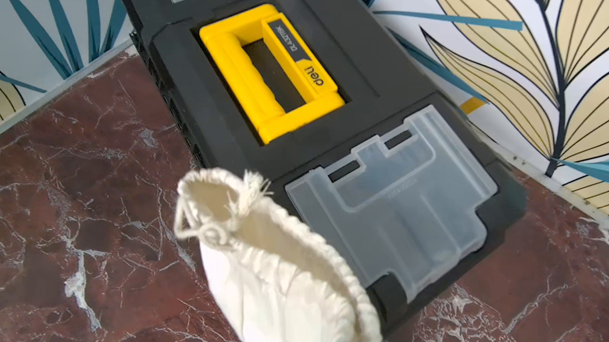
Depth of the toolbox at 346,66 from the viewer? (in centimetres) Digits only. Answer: 25.9
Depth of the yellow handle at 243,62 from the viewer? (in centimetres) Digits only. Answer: 25.2
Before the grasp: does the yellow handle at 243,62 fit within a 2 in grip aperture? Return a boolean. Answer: false
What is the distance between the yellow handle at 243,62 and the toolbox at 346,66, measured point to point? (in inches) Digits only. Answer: 3.2
